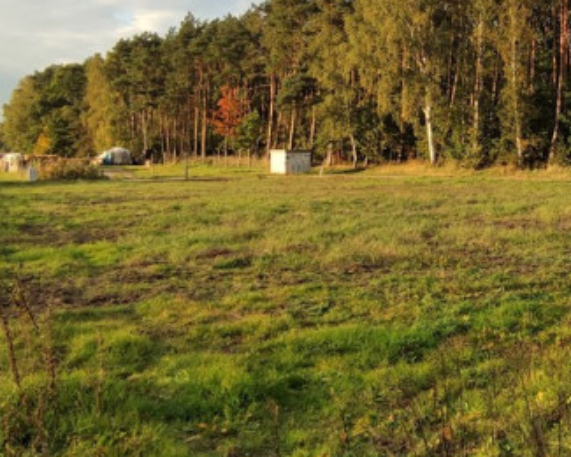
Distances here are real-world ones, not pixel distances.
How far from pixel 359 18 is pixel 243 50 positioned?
23.3m

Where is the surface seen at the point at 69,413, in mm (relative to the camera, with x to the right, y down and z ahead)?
(-1556, 1366, 5165)

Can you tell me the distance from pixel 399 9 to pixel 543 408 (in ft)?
123

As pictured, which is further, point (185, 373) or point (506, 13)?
point (506, 13)

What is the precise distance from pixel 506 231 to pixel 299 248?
15.7ft

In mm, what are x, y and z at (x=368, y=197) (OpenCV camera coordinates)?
(3326, -1243, 22903)

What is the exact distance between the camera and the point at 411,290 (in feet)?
27.2

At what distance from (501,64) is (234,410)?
3868cm

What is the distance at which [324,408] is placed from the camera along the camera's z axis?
4.97m

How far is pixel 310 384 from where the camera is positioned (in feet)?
18.1

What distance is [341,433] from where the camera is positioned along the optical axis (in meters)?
4.48

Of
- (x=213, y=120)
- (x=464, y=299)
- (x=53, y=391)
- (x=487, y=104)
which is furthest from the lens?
(x=213, y=120)

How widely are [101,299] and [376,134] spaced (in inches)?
1648

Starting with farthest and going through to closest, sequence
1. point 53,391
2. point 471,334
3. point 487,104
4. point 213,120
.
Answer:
point 213,120
point 487,104
point 471,334
point 53,391

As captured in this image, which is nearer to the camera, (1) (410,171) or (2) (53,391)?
(2) (53,391)

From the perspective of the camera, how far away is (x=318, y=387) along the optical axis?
5387 millimetres

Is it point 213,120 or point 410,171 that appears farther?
point 213,120

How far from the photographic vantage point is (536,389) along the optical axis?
4.45 meters

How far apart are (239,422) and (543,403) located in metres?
2.33

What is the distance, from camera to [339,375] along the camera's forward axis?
5.55 meters

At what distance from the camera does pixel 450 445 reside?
3.13 metres

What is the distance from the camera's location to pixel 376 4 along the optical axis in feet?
126

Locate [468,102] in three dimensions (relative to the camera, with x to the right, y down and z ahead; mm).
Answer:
(13619, -9385, 41079)
